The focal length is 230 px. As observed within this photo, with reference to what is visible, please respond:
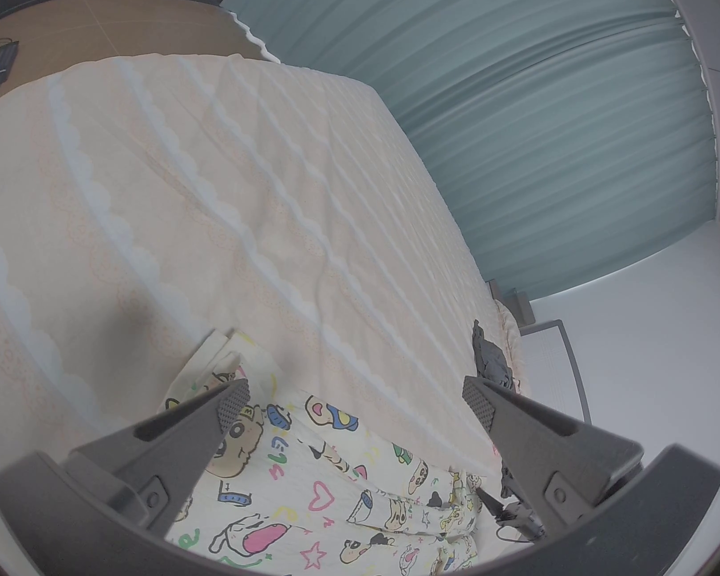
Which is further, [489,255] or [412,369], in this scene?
[489,255]

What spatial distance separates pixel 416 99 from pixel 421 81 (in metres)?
0.109

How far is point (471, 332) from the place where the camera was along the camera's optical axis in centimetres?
68.1

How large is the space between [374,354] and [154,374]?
21.0 centimetres

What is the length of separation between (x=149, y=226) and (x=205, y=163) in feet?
0.262

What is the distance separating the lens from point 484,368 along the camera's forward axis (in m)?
0.602

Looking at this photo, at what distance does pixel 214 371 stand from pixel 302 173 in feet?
0.769

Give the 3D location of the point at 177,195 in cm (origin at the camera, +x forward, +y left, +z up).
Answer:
(13.2, 13.4, 6.6)

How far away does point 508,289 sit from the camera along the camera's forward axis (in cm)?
180.6

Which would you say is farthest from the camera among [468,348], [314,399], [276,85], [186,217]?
[468,348]

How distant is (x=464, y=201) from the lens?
1.396 m

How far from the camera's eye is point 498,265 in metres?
1.672

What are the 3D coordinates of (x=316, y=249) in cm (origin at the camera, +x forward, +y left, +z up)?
(23.6, 4.6, 4.0)

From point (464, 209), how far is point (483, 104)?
2.214 ft

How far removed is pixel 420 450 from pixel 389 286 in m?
0.237

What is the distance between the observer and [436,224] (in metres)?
0.748

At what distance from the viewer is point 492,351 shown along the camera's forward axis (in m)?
0.615

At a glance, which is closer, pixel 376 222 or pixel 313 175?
pixel 313 175

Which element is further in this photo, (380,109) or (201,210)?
(380,109)

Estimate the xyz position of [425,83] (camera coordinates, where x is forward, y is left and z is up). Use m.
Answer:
(0.974, -0.378, 1.137)

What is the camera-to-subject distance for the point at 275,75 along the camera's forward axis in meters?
0.275

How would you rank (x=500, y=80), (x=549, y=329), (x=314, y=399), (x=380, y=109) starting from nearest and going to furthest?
(x=314, y=399) → (x=380, y=109) → (x=500, y=80) → (x=549, y=329)

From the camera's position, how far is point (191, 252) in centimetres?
13.4
